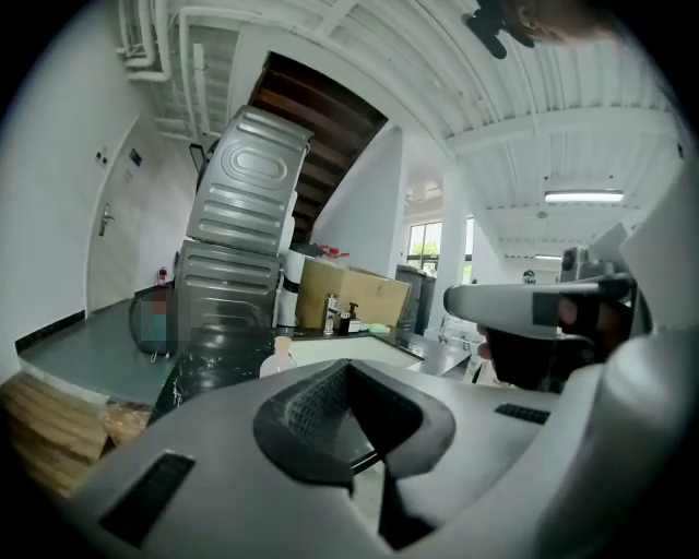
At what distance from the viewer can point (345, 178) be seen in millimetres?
1941

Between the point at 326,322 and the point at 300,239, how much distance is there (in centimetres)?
214.1

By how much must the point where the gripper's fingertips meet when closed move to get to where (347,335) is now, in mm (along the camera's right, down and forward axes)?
(-15, 196, 603)

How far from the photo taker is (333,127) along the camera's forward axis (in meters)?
1.33

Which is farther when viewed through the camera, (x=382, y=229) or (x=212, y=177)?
(x=382, y=229)

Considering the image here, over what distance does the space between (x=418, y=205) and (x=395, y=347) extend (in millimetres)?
4176

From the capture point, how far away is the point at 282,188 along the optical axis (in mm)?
804

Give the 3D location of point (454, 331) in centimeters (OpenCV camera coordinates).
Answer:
(98.4, 48.3, 135.6)

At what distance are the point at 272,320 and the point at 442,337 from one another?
1.21 meters

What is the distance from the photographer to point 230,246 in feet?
2.29

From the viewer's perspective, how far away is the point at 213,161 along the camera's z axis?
57.0 centimetres

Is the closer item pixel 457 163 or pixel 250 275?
pixel 250 275

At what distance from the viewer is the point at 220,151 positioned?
22.69 inches

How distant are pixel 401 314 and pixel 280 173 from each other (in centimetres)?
115.0

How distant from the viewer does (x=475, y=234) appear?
3.51 m

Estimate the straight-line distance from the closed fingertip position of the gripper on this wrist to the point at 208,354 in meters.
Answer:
0.45

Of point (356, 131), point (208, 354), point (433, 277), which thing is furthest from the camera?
point (433, 277)

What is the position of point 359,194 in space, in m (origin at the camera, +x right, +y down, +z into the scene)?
(0.113, -0.930, 1.684)

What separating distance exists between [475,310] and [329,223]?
2225 mm

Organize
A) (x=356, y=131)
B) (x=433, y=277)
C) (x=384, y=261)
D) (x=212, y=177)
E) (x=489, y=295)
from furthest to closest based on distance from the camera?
(x=433, y=277) > (x=356, y=131) > (x=384, y=261) > (x=212, y=177) > (x=489, y=295)

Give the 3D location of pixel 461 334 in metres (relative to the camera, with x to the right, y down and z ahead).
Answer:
(1.051, 0.516, 1.339)

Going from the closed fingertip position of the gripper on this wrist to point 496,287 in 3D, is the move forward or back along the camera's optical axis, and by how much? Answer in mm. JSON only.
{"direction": "back", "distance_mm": 26}

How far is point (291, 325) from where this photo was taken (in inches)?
59.39

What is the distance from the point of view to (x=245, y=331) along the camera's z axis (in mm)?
515

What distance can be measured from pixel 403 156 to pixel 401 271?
108.2 cm

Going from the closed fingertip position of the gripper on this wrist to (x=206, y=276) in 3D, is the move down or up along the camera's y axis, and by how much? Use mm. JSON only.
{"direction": "up", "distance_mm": 68}

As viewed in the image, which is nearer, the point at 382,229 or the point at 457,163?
the point at 382,229
